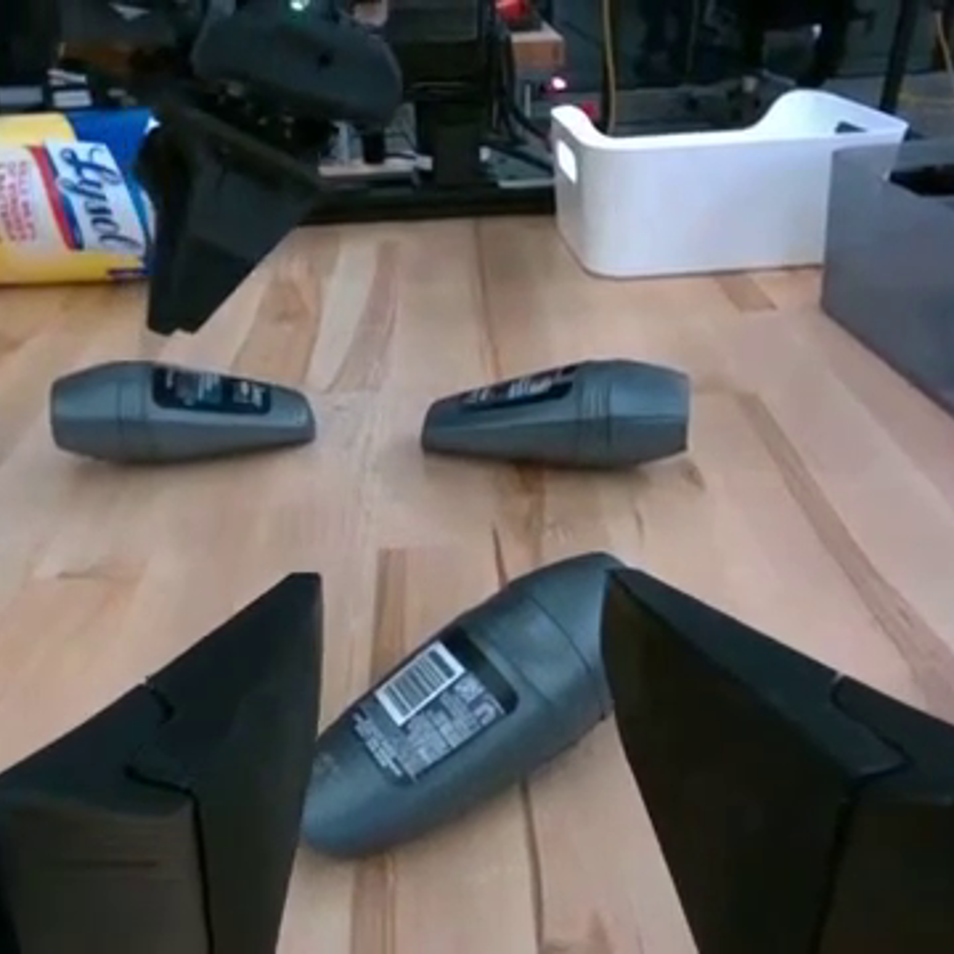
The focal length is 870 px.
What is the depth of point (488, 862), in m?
0.216
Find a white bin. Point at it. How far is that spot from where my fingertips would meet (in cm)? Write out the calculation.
Where the fingertips would meet: at (482, 617), depth ≈ 10.9 cm
White bin: at (682, 202), depth ≈ 50.9 cm
Forward = object depth − fingertip depth = 50.9 − 10.9 = 40.0 cm
Right of the fingertips ≈ 15.8 cm
Down from the fingertips ≈ -17.7 cm
Distance = √(forward² + right² + down²) = √(40.0² + 15.8² + (-17.7)²) = 46.5 cm
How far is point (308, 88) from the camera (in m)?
0.282
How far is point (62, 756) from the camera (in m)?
0.062
